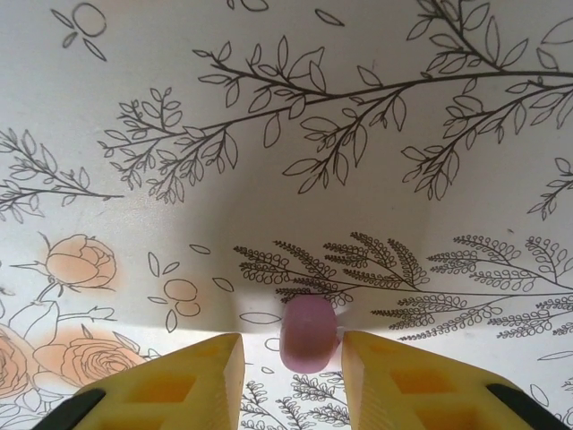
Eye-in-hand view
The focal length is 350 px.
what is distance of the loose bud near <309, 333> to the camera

0.090 m

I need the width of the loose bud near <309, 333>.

0.015 m

